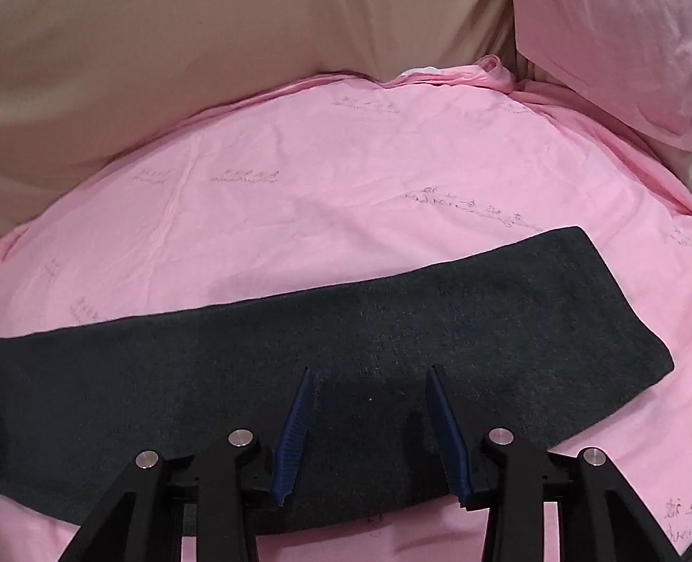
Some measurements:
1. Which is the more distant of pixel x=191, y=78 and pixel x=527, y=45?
Pixel x=191, y=78.
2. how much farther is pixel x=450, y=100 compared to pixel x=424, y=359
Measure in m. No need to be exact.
Approximately 0.18 m.
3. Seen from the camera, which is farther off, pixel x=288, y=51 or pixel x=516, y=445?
Pixel x=288, y=51.
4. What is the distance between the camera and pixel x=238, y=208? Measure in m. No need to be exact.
Approximately 0.23 m.
